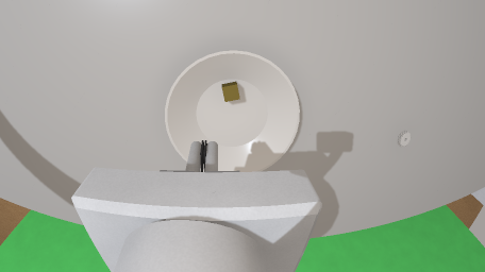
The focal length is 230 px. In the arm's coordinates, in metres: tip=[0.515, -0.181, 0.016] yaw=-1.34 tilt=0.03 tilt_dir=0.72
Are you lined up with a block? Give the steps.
Block: at (231, 91)
Spot straight below the gripper: (211, 104)
Gap right in the picture ≈ 0.022 m
Gap up in the picture ≈ 0.019 m
Picture right, in the arm's axes = (cos(yaw), sin(yaw)) = (cos(-1.34), sin(-1.34)) = (0.229, -0.973)
Picture up, in the arm's axes = (-sin(yaw), cos(yaw)) = (0.973, 0.229)
Move = gap right × picture right + gap up × picture up = 0.022 × (0.229, -0.973) + 0.019 × (0.973, 0.229) = (0.024, -0.017) m
Goal = tip + move = (0.515, -0.181) + (0.024, -0.017) = (0.539, -0.198) m
Distance to move = √(0.024² + (-0.017)²) = 0.029 m
Lined up (within 0.02 m)? 0.029 ≥ 0.02, so no
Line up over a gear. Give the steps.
Gear: at (403, 138)
Spot straight below the gripper: (211, 104)
Gap right in the picture ≈ 0.299 m
Gap up in the picture ≈ -0.051 m
Picture right, in the arm's axes = (cos(yaw), sin(yaw)) = (cos(-1.34), sin(-1.34)) = (0.229, -0.973)
Picture up, in the arm's axes = (-sin(yaw), cos(yaw)) = (0.973, 0.229)
Move = gap right × picture right + gap up × picture up = 0.299 × (0.229, -0.973) + (-0.051) × (0.973, 0.229) = (0.019, -0.303) m
Goal = tip + move = (0.515, -0.181) + (0.019, -0.303) = (0.534, -0.484) m
Distance to move = √(0.019² + (-0.303)²) = 0.304 m
Lined up to begin with (within 0.02 m)? 0.304 ≥ 0.02, so no
